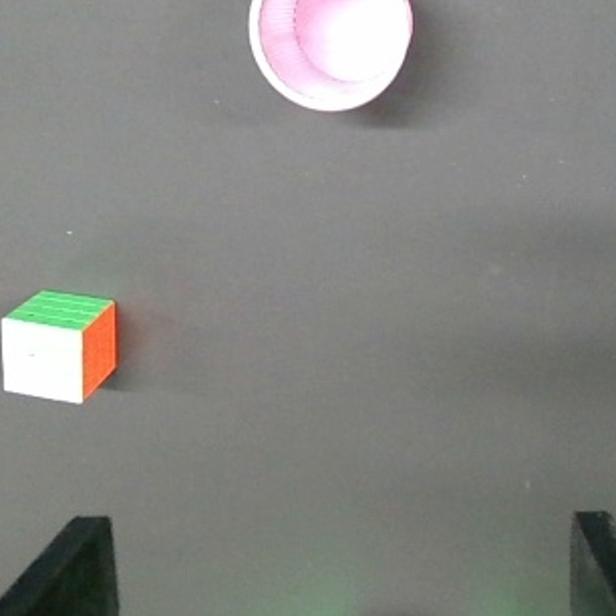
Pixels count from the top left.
The real-world width of the small coloured cube is close to 8 centimeters.
The pink cup appears at a camera distance of 52 centimeters.
The actual distance between the pink cup seen at (329,9) and the small coloured cube seen at (59,337) is close to 30 centimeters.
